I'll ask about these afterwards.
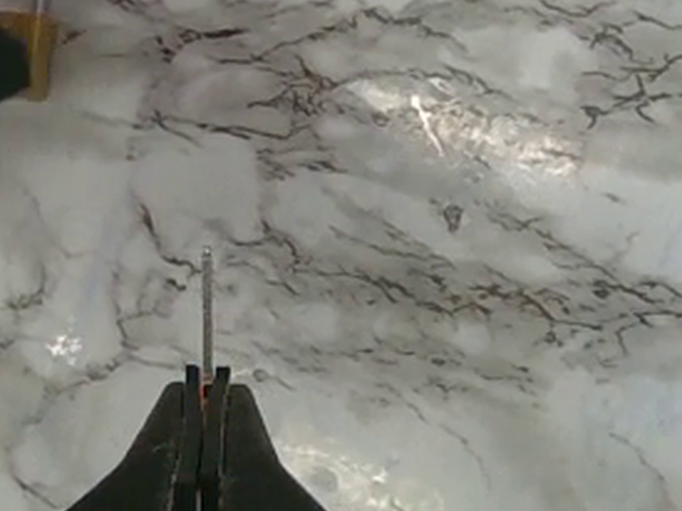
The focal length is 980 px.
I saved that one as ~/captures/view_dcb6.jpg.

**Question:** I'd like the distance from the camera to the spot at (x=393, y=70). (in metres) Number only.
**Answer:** 0.27

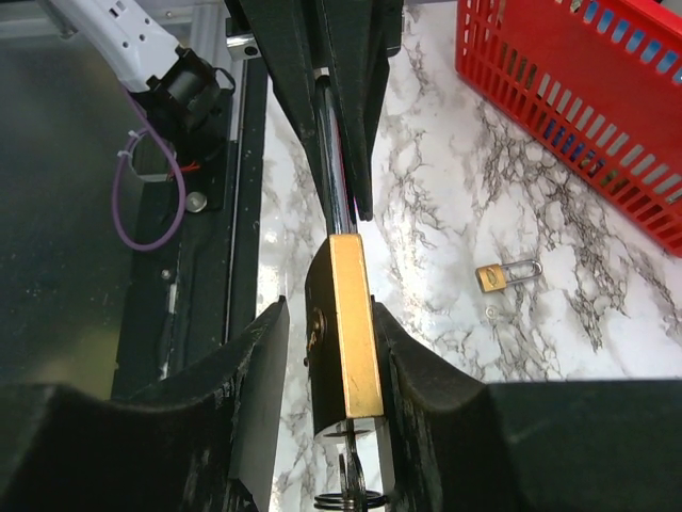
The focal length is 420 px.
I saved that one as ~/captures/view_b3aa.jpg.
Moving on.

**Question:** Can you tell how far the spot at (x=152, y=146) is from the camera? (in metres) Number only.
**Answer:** 0.59

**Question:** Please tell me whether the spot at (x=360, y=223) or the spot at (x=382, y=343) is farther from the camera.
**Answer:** spot at (x=360, y=223)

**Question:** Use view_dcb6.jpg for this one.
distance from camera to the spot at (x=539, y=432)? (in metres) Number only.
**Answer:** 0.25

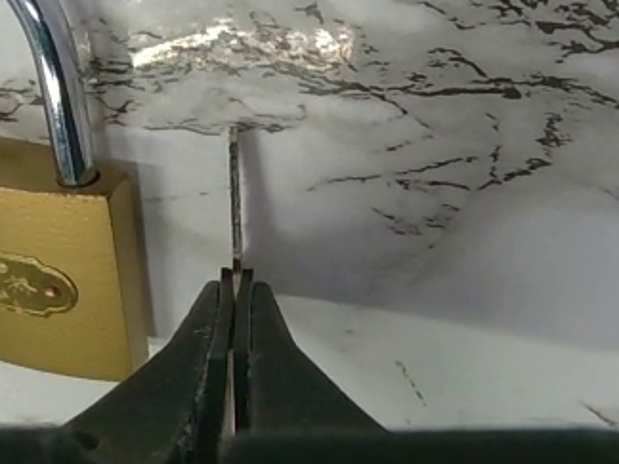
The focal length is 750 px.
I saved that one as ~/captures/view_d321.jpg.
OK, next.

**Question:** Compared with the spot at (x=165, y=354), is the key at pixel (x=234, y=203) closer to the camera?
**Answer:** No

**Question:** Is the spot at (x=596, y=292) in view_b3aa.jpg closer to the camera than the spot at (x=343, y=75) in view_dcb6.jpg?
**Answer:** No

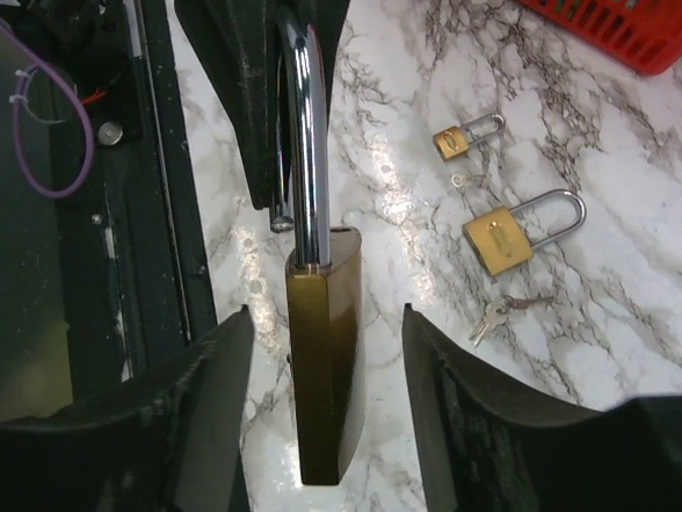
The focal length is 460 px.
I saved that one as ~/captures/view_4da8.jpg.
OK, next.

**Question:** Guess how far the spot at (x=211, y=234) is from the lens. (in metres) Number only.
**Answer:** 0.48

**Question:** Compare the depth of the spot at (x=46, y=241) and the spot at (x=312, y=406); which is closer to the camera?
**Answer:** spot at (x=312, y=406)

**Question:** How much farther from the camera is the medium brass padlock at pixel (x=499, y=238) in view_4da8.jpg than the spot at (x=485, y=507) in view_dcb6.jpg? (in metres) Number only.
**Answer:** 0.17

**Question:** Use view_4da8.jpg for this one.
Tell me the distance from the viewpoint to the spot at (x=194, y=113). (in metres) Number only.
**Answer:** 0.52

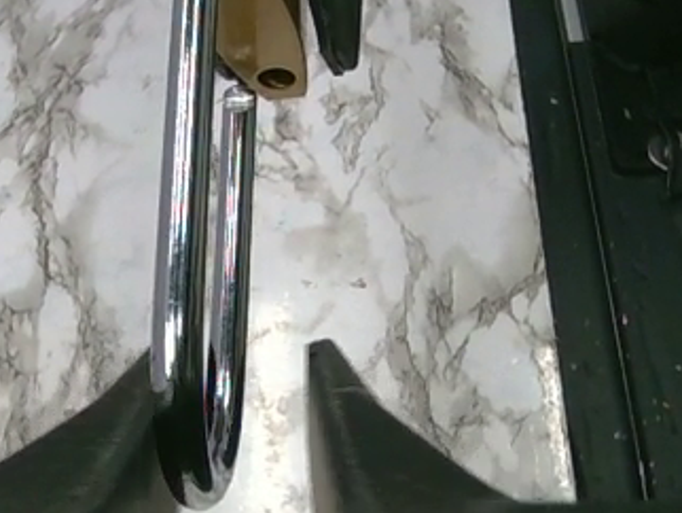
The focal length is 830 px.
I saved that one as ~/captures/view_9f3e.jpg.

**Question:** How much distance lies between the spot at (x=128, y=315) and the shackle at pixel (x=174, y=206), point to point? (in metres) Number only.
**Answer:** 0.40

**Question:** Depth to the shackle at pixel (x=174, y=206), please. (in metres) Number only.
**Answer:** 0.11

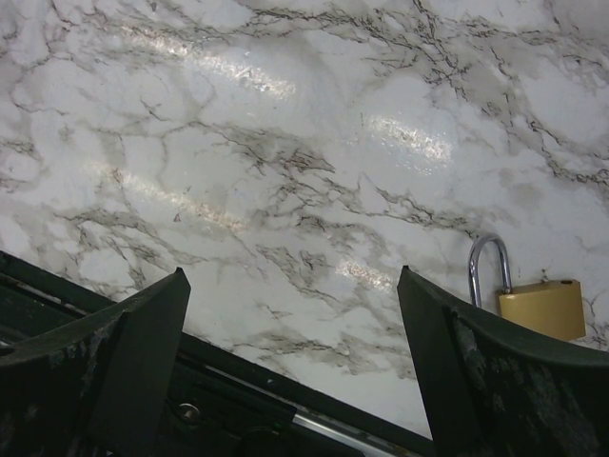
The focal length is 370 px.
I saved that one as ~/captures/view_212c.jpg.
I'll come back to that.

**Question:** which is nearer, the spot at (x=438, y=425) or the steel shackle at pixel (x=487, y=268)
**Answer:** spot at (x=438, y=425)

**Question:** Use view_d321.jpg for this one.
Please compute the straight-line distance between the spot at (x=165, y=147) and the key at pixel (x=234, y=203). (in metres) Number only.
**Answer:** 0.02

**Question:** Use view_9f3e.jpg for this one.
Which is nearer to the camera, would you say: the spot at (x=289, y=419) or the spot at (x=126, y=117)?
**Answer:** spot at (x=289, y=419)

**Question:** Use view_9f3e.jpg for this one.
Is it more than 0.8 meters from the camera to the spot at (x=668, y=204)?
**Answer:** No

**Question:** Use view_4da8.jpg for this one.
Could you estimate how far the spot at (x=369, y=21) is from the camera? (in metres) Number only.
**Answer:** 0.52

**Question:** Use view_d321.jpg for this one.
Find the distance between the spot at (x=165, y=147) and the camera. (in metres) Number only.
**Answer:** 0.15

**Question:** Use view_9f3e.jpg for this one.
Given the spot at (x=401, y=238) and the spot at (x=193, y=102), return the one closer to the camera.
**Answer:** spot at (x=193, y=102)

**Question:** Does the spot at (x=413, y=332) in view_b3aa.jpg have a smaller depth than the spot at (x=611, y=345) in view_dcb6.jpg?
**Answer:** No

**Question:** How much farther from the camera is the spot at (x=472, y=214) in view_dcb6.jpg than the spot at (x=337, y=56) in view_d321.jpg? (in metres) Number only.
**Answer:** 0.13

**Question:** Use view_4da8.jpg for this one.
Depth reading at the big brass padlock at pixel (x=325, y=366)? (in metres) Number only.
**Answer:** 0.10

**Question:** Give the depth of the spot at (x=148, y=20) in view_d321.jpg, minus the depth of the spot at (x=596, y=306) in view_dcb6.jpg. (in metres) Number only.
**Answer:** -0.12

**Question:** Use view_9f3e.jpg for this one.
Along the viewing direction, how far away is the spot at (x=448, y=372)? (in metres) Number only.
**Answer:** 0.47

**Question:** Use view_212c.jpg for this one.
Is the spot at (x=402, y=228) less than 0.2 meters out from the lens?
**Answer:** No

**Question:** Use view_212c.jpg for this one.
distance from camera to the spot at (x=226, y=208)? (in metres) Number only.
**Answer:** 0.35

